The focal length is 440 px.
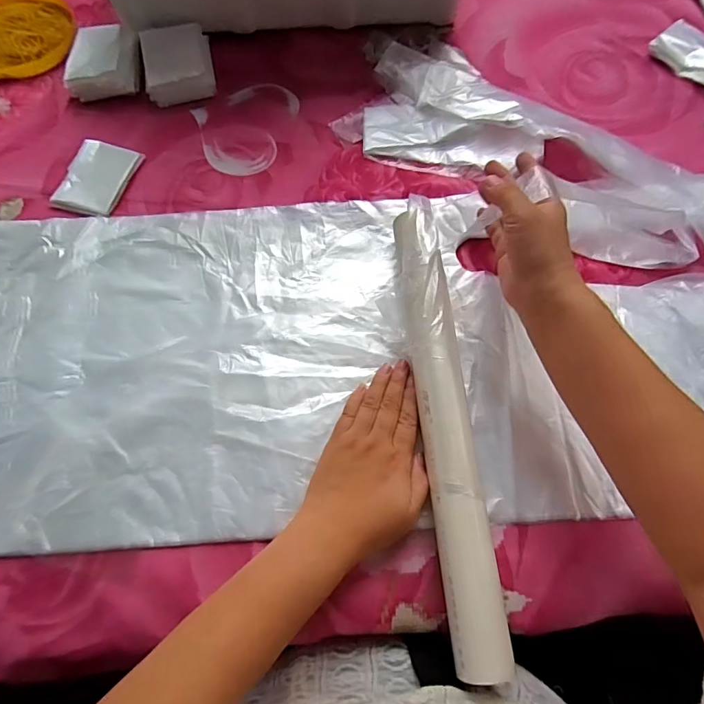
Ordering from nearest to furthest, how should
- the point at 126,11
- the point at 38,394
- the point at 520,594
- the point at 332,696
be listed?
1. the point at 332,696
2. the point at 520,594
3. the point at 38,394
4. the point at 126,11

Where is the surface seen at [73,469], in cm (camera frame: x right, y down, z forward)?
(-22.7, 9.6, 36.2)

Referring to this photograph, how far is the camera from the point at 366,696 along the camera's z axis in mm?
296

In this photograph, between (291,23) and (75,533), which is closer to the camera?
(75,533)

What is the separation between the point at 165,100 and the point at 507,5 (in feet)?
1.395

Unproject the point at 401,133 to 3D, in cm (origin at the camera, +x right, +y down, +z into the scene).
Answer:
(5.3, -23.3, 46.2)

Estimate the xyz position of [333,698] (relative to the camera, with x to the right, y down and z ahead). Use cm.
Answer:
(-1.3, 23.4, 29.7)

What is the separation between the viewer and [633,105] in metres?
0.471

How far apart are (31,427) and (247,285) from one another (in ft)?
0.706

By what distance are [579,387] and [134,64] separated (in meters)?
0.545

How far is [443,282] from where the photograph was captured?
37.6 centimetres

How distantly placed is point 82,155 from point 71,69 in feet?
0.302

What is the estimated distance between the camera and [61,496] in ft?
1.170

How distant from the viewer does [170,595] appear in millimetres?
335

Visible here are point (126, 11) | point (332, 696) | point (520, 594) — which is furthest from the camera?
point (126, 11)

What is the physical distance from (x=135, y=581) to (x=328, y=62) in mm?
558

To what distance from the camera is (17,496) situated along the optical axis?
13.82 inches

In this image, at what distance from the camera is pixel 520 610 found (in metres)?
0.328

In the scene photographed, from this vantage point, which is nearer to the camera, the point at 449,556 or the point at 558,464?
the point at 449,556

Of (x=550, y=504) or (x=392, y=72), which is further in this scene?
(x=392, y=72)

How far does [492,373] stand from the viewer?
0.380 metres

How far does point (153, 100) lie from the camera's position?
1.576 ft

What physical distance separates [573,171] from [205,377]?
421mm
